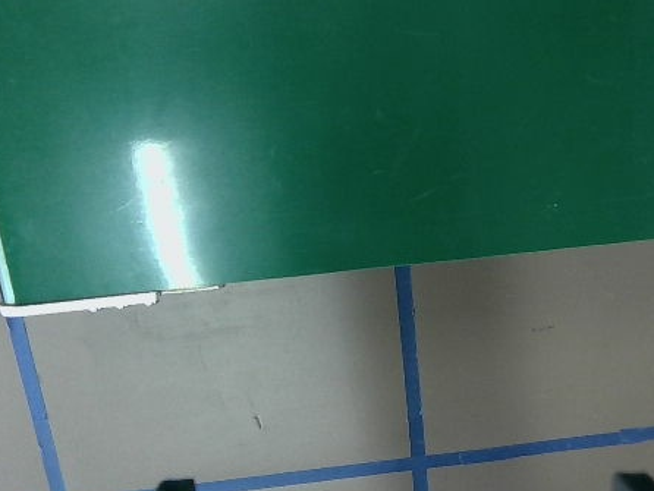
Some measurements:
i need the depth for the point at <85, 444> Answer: 44.9 centimeters
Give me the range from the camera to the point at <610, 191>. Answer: 34.1 centimeters
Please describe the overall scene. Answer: A smooth, glossy green surface fills the upper part of the view, with a bright streak of reflected light on its left side and a ragged white strip along part of its lower edge. Below it lies a pale greyish surface marked with intersecting blue lines that resemble tape. Small dark shapes, likely the tips of the gripper, are visible at the bottom edge.
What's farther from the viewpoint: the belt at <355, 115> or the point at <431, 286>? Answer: the point at <431, 286>
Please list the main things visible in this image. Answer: A green glossy surface, blue tape lines, a pale flat surface, and dark tips at the bottom edge.
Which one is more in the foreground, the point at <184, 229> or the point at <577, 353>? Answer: the point at <184, 229>
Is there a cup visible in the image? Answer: No.
